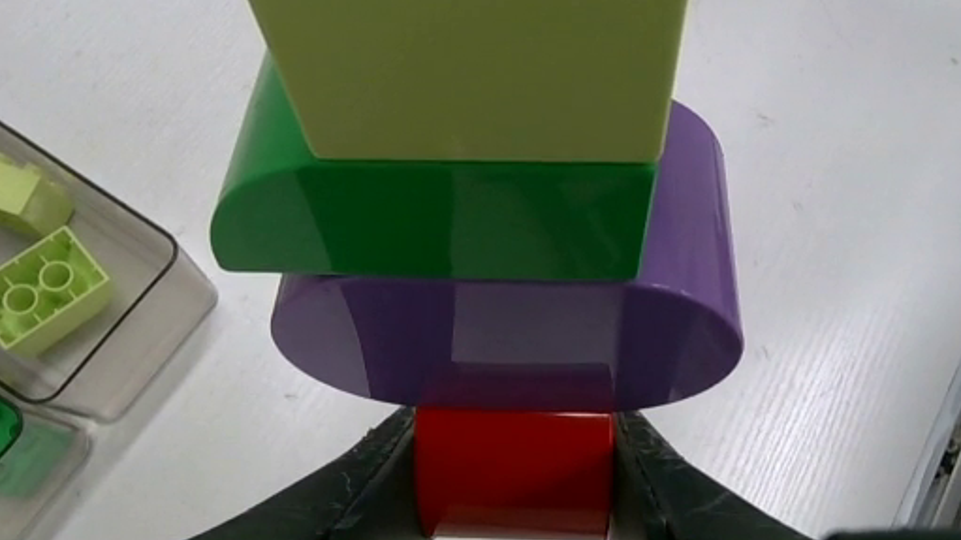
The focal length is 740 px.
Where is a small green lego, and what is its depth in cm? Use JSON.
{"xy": [49, 286], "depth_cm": 30.7}
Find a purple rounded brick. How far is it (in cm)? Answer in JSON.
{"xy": [647, 341], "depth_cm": 9.6}
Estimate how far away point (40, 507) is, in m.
0.300
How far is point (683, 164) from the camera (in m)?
0.095
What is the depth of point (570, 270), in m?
0.081
